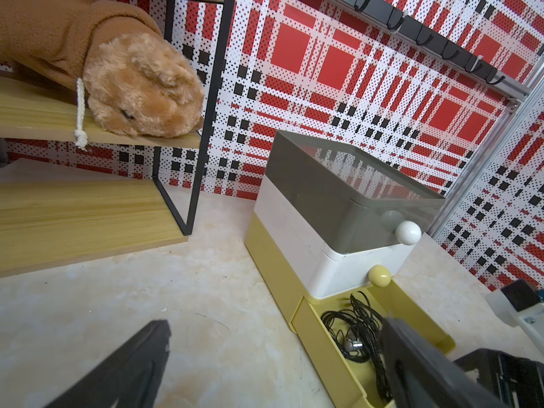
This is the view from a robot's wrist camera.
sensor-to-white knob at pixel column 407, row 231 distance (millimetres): 277
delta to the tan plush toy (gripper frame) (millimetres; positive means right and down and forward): [-171, -118, +204]
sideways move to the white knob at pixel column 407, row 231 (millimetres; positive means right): +162
